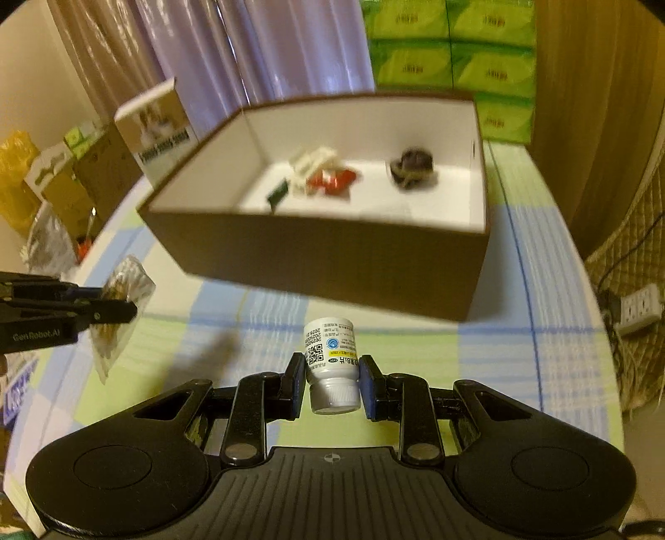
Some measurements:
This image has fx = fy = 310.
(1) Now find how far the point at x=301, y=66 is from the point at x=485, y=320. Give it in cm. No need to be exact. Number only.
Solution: 134
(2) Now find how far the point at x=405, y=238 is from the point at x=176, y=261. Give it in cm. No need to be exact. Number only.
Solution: 28
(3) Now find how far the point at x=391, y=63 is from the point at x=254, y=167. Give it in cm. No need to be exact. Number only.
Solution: 28
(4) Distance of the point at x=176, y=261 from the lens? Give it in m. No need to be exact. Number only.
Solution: 0.35
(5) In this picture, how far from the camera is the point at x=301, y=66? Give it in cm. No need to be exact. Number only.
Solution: 110
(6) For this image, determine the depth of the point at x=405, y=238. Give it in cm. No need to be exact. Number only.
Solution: 20
